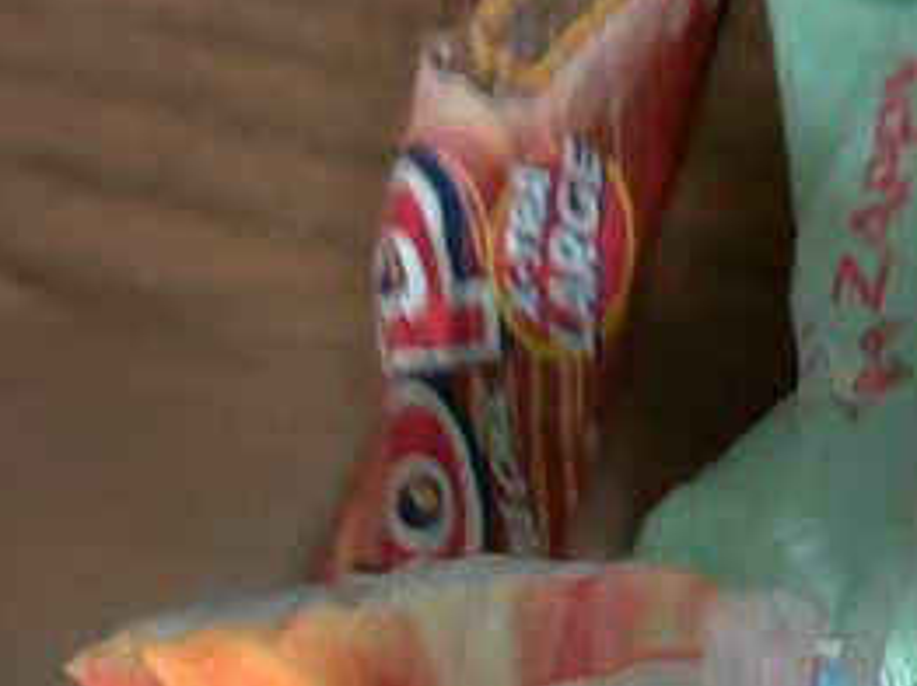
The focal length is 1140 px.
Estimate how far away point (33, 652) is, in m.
0.194
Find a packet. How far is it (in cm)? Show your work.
Location: (561, 57)
Edges: (401, 161), (649, 238)
Size in the image = √((649 - 401)² + (238 - 161)²) = 260 px
Real size ≈ 3.9 cm
Distance from the camera = focal length × real size / size in the image = 1140 × 3.9 / 260 = 17.1 cm
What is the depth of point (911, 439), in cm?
13.7
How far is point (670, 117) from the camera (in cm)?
16.9
